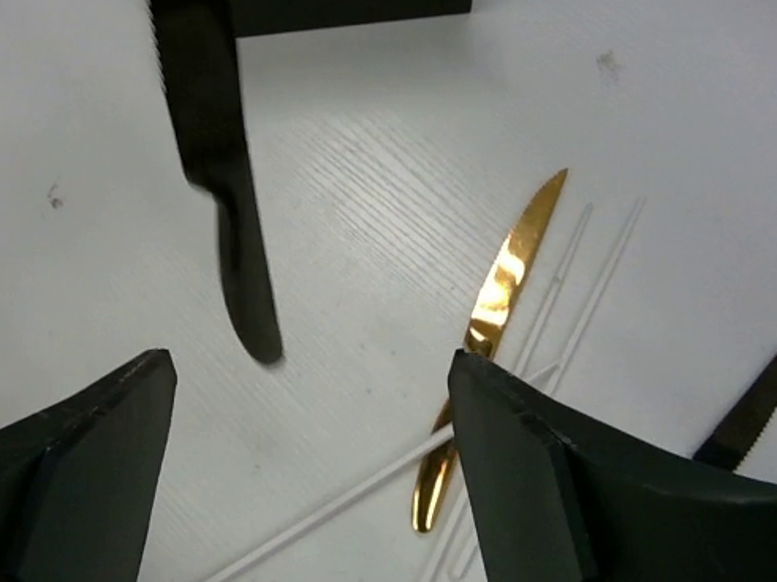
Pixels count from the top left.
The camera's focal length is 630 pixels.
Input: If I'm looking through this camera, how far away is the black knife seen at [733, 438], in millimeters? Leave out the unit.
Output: 308
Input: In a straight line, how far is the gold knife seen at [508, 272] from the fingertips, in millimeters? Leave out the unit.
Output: 230
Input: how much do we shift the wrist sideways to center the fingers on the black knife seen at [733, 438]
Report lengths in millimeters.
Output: right: 212
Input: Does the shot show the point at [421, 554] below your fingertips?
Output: yes
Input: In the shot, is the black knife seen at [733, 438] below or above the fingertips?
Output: below
